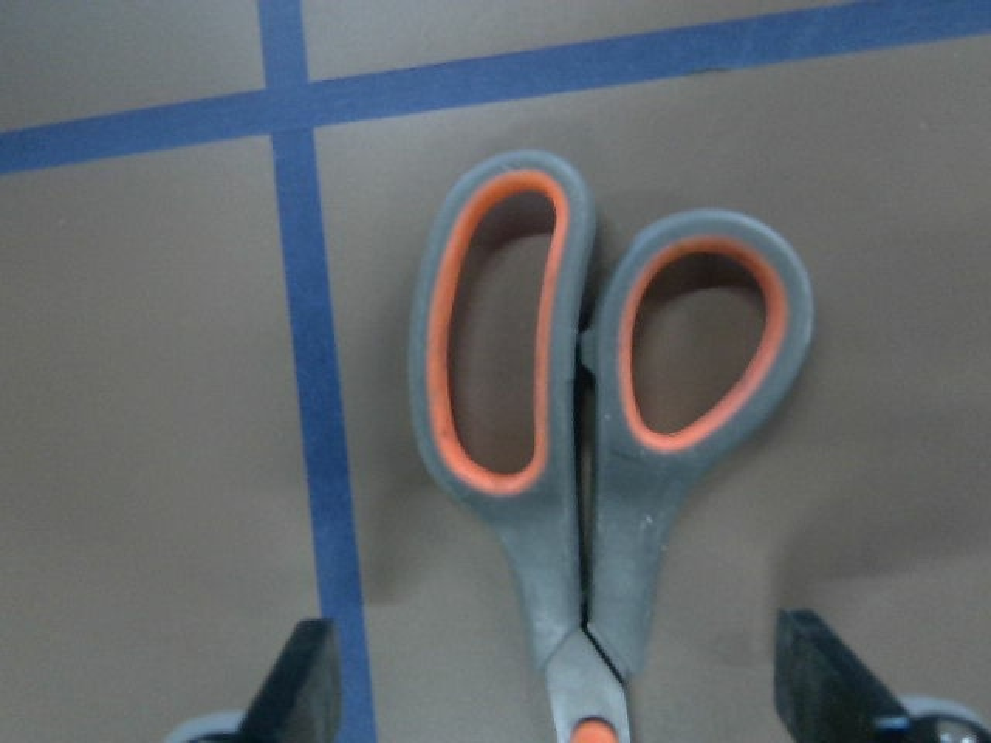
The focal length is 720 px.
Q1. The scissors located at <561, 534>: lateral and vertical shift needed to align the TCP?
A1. 0.0 inches right / 1.1 inches up

